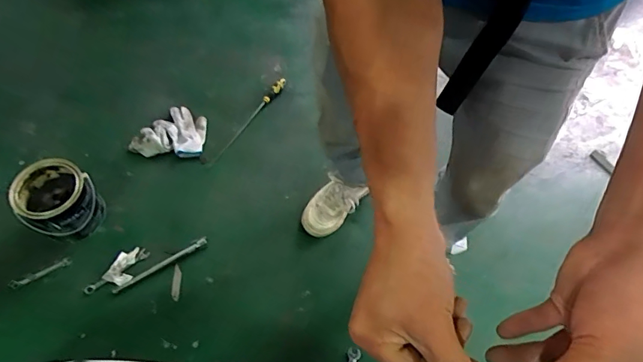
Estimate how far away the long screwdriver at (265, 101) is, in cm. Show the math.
Edge pixels: (286, 81), (208, 163)
True span across the view: about 35.7 cm
Span in the image = sqrt((286 - 208)^2 + (163 - 81)^2) = 113 px
Focal length: about 450 px
Distance from the camera = focal length * true span / span in the image = 450 * 35.7 / 113 = 142.2 cm
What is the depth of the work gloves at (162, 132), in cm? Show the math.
Edge pixels: (131, 139), (206, 139)
True span across the view: about 22.5 cm
Span in the image = 206 - 131 = 75 px
Distance from the camera = focal length * true span / span in the image = 450 * 22.5 / 75 = 135.0 cm
